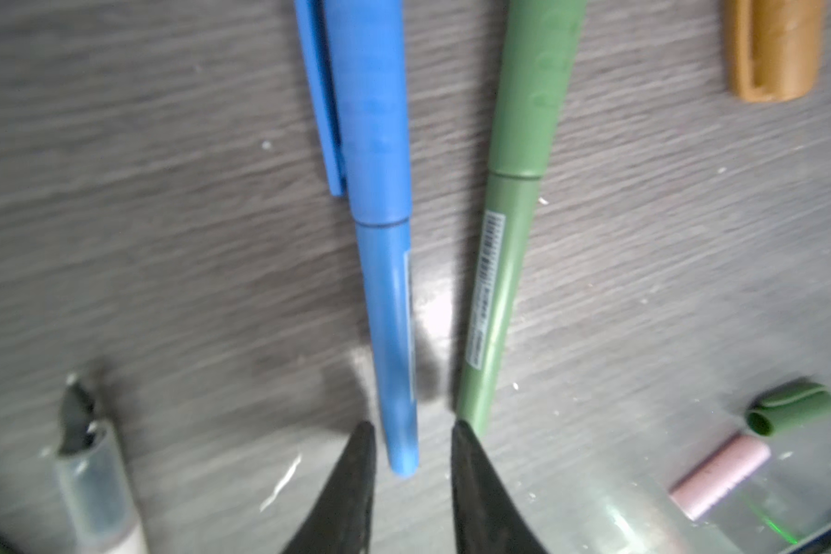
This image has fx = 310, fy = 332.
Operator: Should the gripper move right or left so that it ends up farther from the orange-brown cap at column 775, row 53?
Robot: Left.
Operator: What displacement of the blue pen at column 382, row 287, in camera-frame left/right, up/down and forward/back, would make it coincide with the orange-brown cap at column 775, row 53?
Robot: 0.097 m to the right, 0.054 m up, 0.005 m forward.
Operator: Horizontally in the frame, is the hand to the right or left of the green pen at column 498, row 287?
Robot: Left.
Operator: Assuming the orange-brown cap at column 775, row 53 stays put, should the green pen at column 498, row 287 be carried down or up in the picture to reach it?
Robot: Up.
